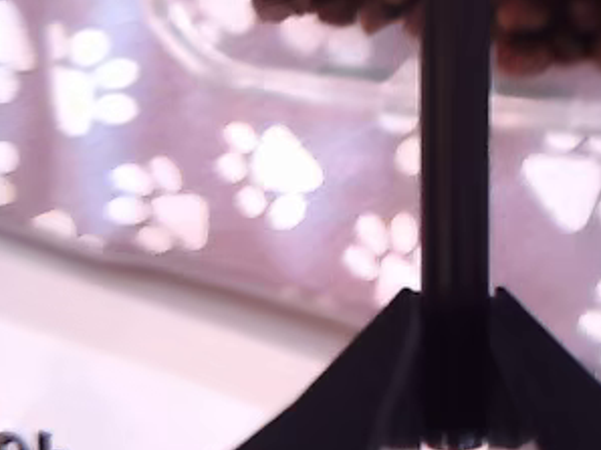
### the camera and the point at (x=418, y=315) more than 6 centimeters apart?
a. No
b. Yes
b

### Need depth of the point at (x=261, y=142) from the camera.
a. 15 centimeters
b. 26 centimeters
b

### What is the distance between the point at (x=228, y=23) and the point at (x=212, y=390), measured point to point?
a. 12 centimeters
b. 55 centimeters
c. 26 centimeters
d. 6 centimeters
a

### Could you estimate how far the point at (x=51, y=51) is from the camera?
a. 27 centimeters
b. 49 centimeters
a

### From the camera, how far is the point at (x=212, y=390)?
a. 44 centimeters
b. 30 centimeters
b

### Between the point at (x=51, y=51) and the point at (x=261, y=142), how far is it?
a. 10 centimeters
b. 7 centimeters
b

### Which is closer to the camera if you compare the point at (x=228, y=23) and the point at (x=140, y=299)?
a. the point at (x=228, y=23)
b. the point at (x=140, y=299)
a

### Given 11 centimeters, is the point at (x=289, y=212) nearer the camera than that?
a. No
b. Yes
a

